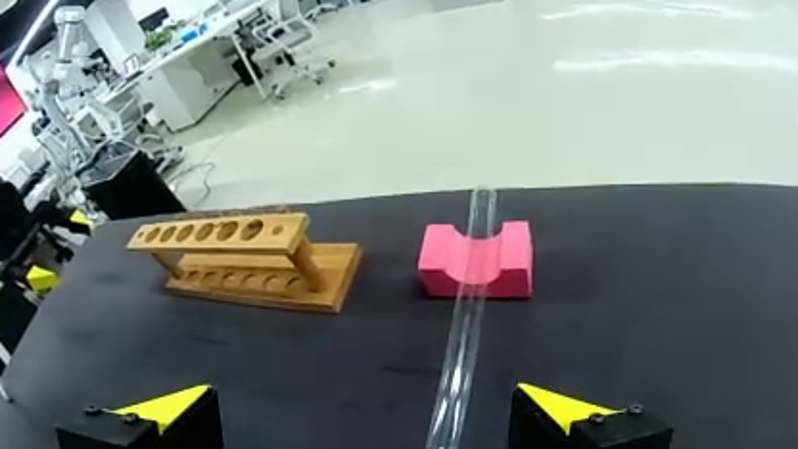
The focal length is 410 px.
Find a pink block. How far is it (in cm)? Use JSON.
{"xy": [501, 263], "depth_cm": 26.5}
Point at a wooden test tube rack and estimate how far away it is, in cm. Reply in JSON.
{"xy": [211, 267], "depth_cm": 42.0}
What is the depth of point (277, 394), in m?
0.299
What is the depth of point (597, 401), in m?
0.211
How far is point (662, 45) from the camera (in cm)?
188.7
